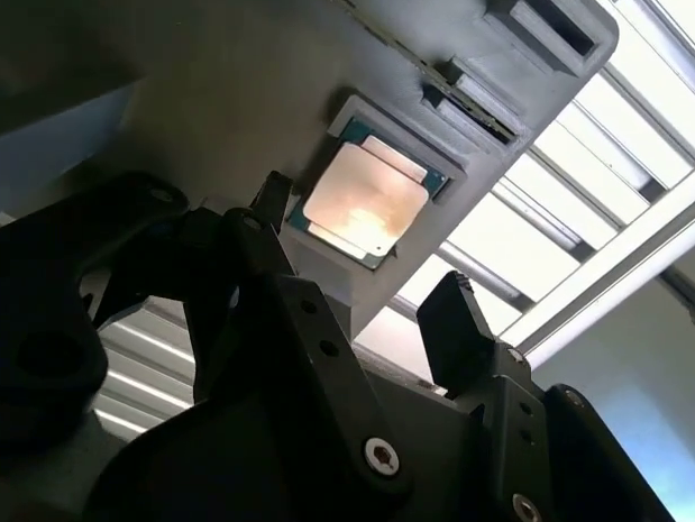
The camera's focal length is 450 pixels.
The spot at 504,399 and the cpu seen at 366,200: how much farther off is the second one? Answer in a sentence.

My estimate is 9cm.

The spot at 270,253 and the spot at 427,16: how much farther off is the second one? Answer in a sentence.

My estimate is 5cm.

The spot at 174,190 and the spot at 368,94: how much farther off is the second one? Answer in a sentence.

My estimate is 7cm.

So is the spot at 26,311 further from the camera than 20cm, would you say? Reply YES or NO.

NO

Camera distance of the spot at 149,26? Tell me briefly.

16cm.

Quick check: how far is the cpu seen at 366,200 from the spot at 26,311? Tell me briefly.

Straight line: 13cm.

Tell me how far it is between the spot at 427,16 and the spot at 270,253. Answer in a sentence.

I'd say 11cm.

